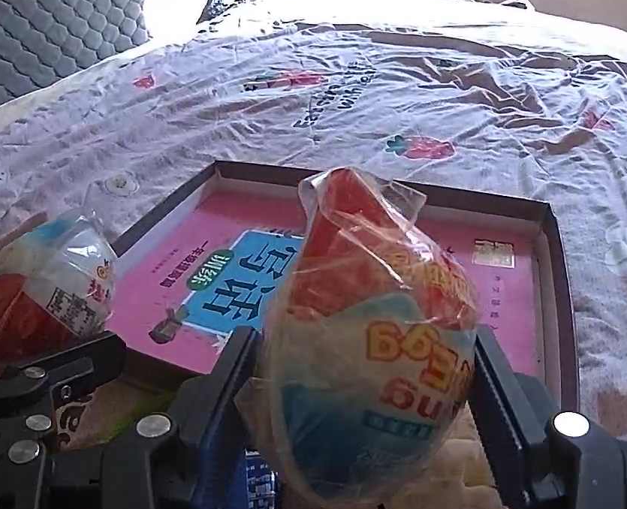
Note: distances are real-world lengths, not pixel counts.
The vector from point 598,457 to point 519,275 has a length of 26.4 centimetres.
The range from the camera to point 119,56 is 84.9 centimetres.
Going straight from point 366,21 to point 155,352 covers 96.8 centimetres.
Seen from the camera, point 519,275 lies further off than point 598,457 by about 24.3 centimetres.
Point 155,352 and point 366,21 differ in depth, and the closer of them is point 155,352.
